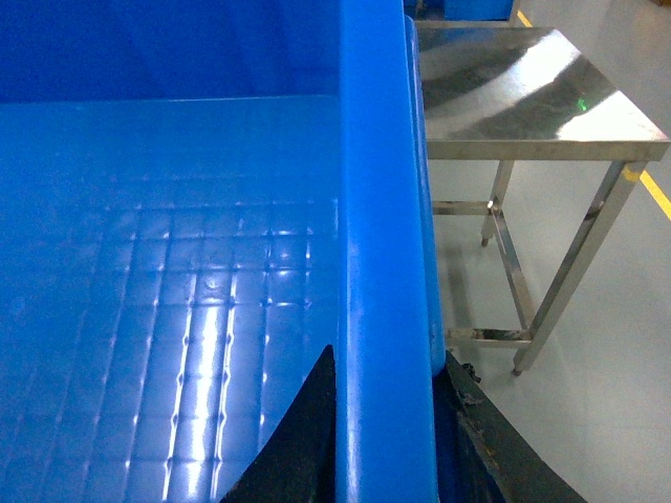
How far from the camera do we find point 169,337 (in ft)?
0.76

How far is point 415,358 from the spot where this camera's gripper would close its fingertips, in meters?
0.03

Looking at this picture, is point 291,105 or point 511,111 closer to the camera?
point 291,105

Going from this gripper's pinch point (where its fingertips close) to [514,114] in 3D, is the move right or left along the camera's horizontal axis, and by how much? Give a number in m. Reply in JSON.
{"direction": "right", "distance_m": 0.303}

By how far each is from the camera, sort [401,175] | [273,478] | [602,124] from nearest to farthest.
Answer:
[273,478], [401,175], [602,124]

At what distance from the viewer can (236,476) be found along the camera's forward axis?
0.658ft

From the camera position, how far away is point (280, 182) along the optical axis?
10.40 inches

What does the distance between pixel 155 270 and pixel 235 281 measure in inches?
1.92

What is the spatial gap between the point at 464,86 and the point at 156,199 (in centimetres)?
72.9

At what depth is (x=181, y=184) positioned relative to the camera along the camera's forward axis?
0.27 meters

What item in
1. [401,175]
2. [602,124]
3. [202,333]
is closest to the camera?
[401,175]

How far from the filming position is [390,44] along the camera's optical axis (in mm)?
94

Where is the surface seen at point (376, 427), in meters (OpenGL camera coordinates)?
(0.005, -0.026, -0.066)

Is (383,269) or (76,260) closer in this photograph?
(383,269)

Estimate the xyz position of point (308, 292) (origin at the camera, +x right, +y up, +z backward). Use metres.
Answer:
(-0.019, -0.018, -0.237)

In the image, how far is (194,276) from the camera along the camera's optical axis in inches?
9.65

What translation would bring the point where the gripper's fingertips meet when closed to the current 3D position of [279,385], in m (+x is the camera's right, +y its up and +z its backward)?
(-0.042, -0.042, -0.116)

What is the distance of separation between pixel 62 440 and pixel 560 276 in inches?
41.05

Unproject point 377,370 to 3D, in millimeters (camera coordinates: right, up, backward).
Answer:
(6, -18, -69)

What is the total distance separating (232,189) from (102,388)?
134 millimetres

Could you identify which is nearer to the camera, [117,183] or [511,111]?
[117,183]

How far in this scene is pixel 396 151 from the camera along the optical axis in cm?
8.3

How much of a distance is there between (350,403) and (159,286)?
0.21 m

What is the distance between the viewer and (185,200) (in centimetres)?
26.4

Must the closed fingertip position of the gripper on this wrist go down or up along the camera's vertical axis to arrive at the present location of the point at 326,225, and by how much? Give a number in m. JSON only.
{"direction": "up", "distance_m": 0.044}

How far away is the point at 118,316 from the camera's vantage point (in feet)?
0.78

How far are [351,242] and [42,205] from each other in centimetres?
27.3
